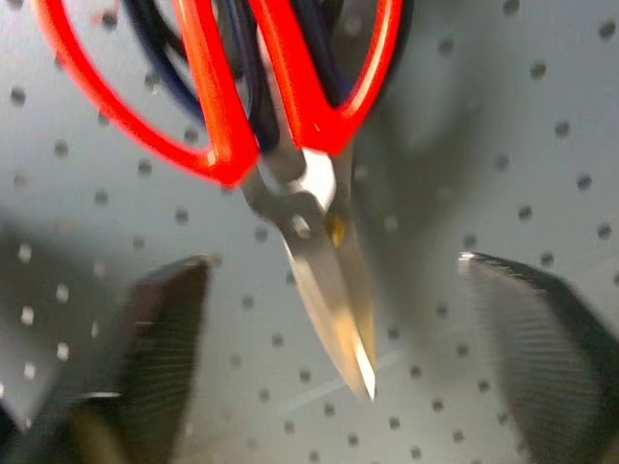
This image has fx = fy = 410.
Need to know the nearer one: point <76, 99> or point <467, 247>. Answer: point <76, 99>
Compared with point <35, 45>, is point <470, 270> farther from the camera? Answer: no
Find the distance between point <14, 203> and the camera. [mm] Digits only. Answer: 178
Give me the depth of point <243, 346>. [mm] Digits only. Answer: 208
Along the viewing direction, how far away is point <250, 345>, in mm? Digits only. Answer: 208
